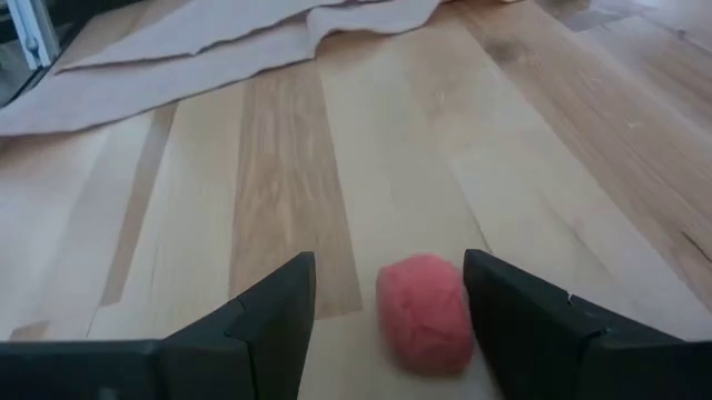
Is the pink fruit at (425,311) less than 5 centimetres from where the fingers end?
Yes.

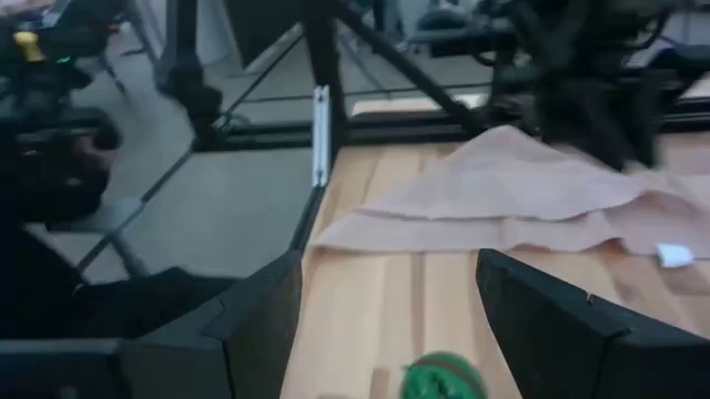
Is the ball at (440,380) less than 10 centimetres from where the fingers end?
No.

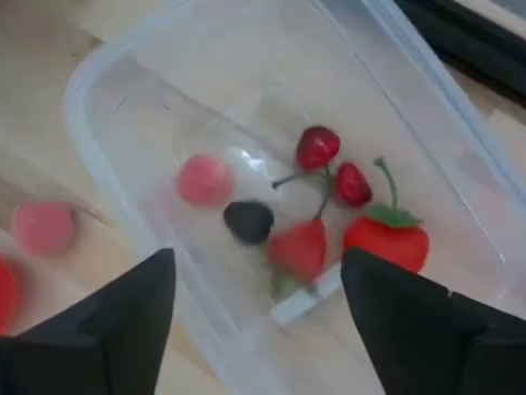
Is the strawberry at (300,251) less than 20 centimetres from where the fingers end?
Yes.

